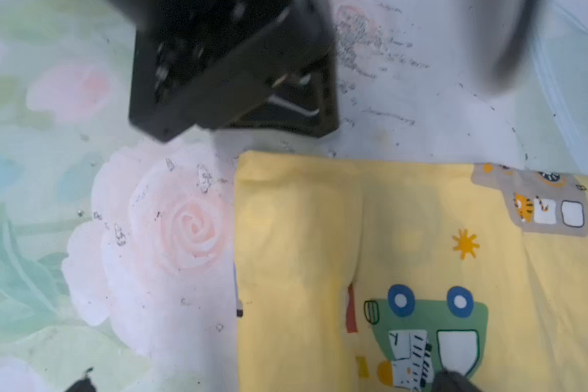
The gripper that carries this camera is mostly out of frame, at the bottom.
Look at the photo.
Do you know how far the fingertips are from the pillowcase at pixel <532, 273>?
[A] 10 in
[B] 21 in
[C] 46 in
A
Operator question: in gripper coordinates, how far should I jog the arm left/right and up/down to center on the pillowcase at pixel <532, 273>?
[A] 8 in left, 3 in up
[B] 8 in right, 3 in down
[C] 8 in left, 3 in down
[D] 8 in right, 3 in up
B
